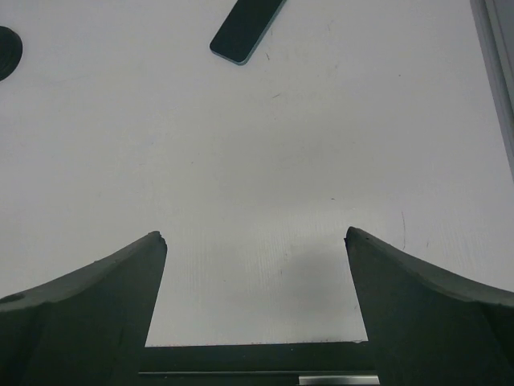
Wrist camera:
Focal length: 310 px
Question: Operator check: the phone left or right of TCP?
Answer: left

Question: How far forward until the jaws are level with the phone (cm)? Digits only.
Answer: 42.4

